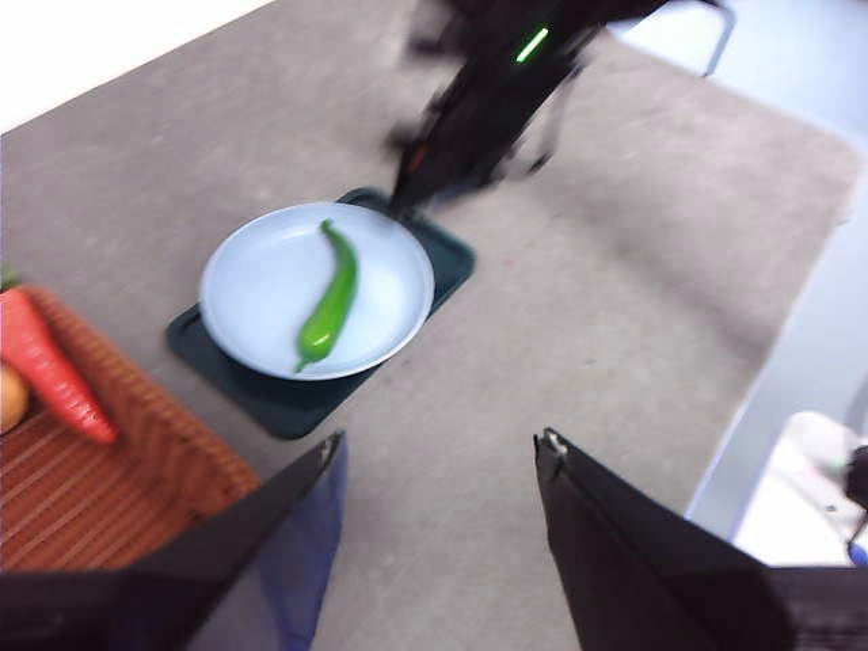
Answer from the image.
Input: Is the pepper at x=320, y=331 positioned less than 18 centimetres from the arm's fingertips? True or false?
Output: False
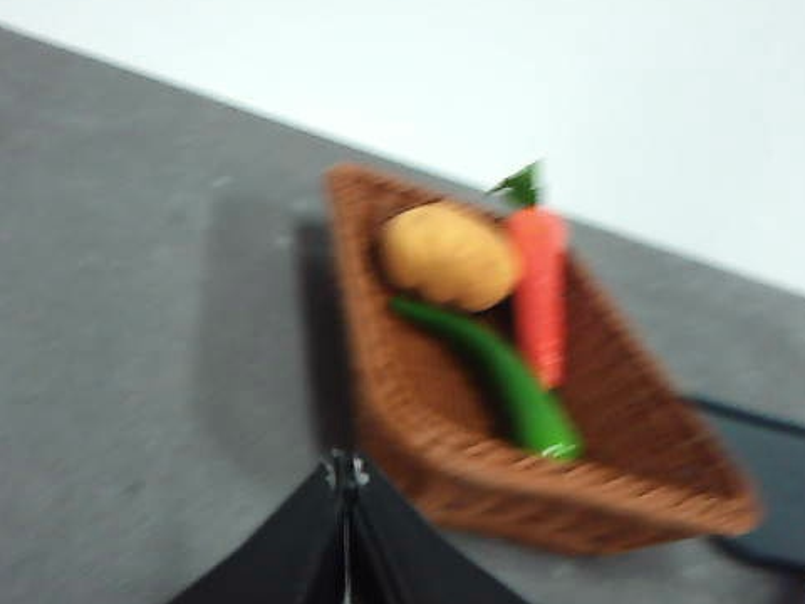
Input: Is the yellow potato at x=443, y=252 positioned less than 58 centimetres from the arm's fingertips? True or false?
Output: True
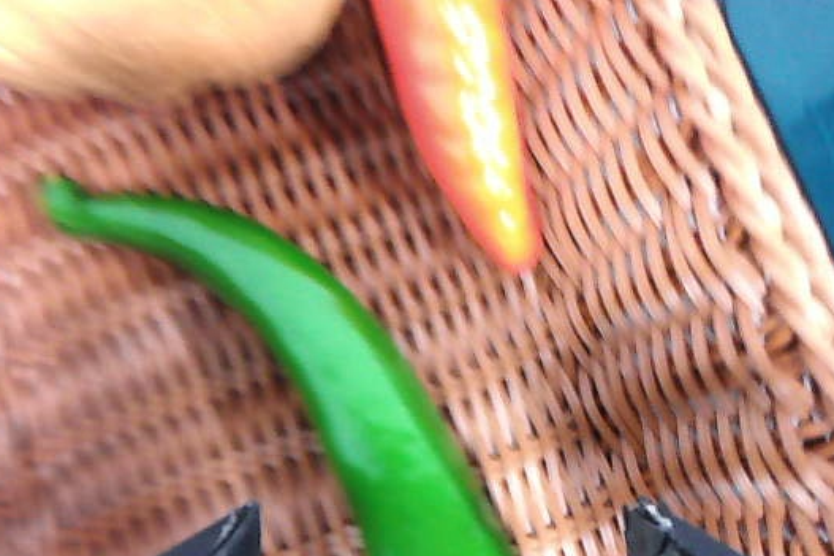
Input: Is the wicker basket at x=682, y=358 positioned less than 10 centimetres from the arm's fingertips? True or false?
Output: True
